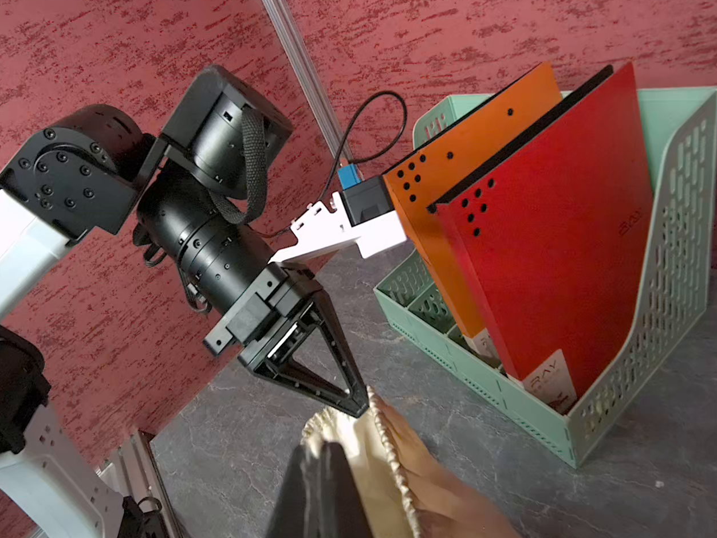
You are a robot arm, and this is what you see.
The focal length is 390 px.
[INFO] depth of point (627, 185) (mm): 439
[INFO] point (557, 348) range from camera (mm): 455
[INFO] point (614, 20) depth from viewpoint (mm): 460
